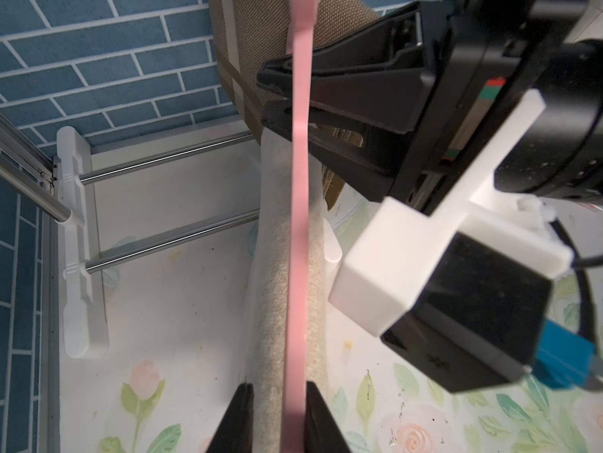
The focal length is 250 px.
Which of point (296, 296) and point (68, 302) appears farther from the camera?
point (68, 302)

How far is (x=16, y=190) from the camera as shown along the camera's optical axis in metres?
0.28

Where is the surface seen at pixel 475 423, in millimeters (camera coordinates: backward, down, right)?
(-357, 253, 236)

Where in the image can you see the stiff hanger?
[296, 235]

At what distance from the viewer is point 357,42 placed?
14.2 cm

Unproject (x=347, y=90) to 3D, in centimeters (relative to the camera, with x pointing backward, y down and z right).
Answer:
(-12.0, -5.6, 2.0)

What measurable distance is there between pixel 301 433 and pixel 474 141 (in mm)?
110

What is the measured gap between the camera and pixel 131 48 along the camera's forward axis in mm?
403

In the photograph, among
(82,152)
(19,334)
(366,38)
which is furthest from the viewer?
(82,152)

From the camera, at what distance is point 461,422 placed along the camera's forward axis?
35.5 cm

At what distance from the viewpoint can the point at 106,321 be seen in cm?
34.2

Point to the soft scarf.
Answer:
[271, 274]

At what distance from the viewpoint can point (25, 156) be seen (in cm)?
42.4

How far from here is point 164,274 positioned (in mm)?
383

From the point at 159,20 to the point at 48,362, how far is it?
1.719ft

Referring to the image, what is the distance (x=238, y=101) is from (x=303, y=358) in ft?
1.20

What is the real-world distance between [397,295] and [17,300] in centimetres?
54.2

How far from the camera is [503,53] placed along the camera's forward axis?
0.09 meters

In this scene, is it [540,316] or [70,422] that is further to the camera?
[70,422]
